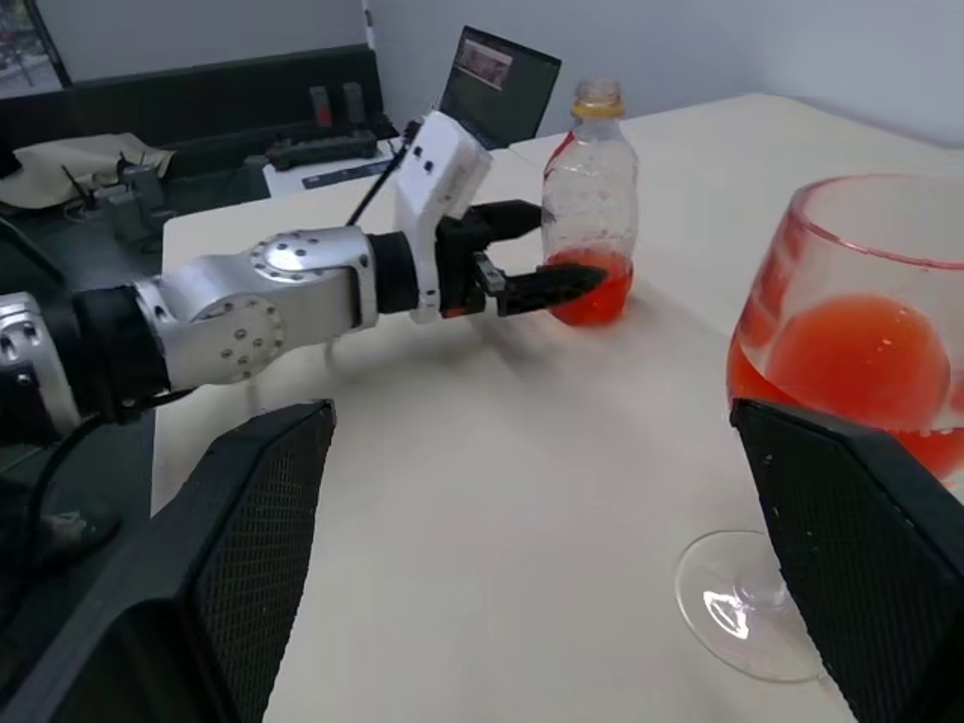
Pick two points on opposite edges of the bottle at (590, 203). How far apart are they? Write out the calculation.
True size: about 15.4 cm
Edge pixels: (590, 80), (590, 324)
Size in the image = 324 - 80 = 244 px
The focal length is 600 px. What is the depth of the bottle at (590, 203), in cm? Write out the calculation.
Depth = focal length * true size / size in the image = 600 * 15.4 / 244 = 37.9 cm
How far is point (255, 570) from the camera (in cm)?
6.9
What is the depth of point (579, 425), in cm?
34.6
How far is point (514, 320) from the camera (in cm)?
43.0
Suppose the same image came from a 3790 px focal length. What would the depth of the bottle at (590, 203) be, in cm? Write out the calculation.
Depth = focal length * true size / size in the image = 3790 * 15.4 / 244 = 239.2 cm
